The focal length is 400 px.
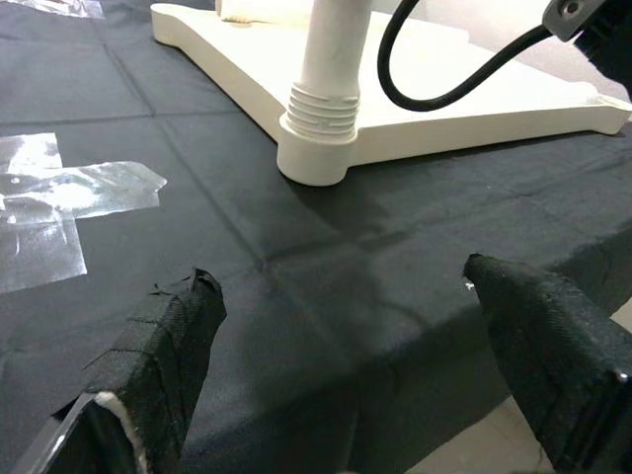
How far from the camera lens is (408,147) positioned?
12.81 inches

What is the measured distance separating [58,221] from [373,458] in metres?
0.195

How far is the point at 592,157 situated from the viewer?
0.429m

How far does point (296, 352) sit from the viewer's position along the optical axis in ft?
0.556

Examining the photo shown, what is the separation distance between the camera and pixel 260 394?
0.153m

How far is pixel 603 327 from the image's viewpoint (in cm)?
6.8

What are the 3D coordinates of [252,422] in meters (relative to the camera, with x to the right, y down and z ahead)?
(-0.023, 0.066, 0.147)

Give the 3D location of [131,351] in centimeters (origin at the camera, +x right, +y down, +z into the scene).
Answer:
(-3.1, 1.8, 6.7)

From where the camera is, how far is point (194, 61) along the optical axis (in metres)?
0.430

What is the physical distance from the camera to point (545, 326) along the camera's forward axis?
2.92 inches

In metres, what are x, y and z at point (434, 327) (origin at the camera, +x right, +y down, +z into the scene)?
(0.059, 0.043, 0.199)

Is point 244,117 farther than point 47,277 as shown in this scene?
Yes

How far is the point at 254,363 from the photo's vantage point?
0.529 feet

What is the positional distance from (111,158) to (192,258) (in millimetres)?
108

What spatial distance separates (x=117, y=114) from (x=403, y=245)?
239mm

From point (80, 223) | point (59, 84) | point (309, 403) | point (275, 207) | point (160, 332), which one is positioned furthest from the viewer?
point (59, 84)

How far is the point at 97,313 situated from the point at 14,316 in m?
0.029

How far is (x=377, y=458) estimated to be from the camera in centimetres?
19.8

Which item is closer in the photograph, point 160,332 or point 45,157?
point 160,332

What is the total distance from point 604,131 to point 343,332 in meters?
0.517

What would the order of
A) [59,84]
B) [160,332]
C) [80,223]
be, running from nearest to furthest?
[160,332]
[80,223]
[59,84]

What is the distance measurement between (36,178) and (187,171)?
0.270 ft

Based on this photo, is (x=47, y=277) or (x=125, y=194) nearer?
(x=47, y=277)
